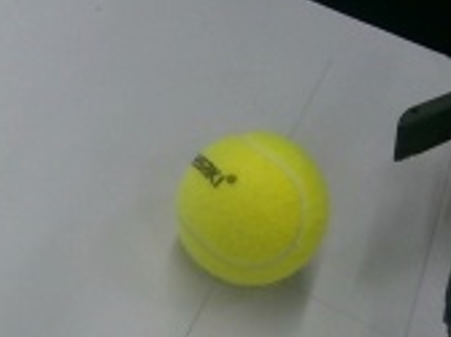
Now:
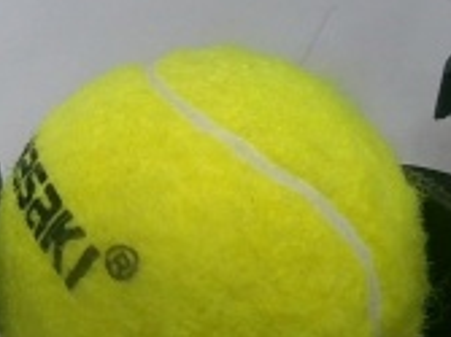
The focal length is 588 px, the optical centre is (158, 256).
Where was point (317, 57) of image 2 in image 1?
[317, 104]
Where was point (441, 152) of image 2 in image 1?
[420, 185]
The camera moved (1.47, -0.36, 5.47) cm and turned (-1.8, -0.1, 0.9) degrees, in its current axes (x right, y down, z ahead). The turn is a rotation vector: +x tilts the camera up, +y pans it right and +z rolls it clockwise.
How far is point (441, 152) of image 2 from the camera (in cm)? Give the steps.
Match in image 1: (420, 185)
Lens distortion: small
Without the rotation = (420, 185) rotated by (1.8, 0.1, -0.9) degrees = (421, 162)
Parallax in x = 421 − 441 = -20 px
Pixels from centre = 421 − 158 = 263 px
Depth = (focal length × move right − pixels from centre × move ahead) ÷ parallax = (588 × 1.47 − 263 × 5.47) ÷ (-20) = (864.36 − 1438.61) ÷ (-20) = -574.25 ÷ (-20) = 28.7 cm
